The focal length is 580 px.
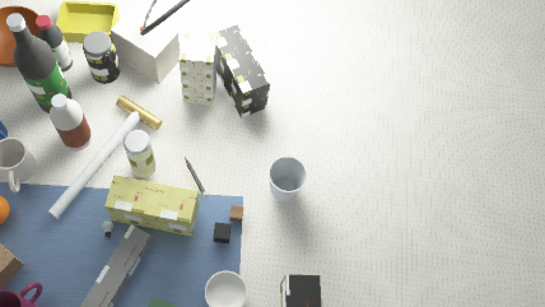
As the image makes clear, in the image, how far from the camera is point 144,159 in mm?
1139

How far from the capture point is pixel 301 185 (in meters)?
1.18

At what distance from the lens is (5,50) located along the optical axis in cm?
131.2

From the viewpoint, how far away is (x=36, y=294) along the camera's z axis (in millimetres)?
1078

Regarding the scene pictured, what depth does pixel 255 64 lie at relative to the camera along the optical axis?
1.23 meters

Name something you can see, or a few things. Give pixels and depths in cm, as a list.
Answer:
- bottle (70, 122): 112.5 cm

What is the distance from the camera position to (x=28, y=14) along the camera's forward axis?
1.31m

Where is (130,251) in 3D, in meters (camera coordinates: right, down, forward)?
(-0.278, 0.191, 1.122)

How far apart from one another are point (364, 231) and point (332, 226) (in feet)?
0.22

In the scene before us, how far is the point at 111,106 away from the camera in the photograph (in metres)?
1.28

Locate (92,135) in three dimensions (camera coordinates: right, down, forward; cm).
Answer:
(-39.9, -3.9, 125.0)

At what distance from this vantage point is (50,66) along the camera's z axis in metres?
1.12

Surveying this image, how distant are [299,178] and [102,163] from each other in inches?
16.52

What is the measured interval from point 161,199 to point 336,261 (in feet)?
1.23
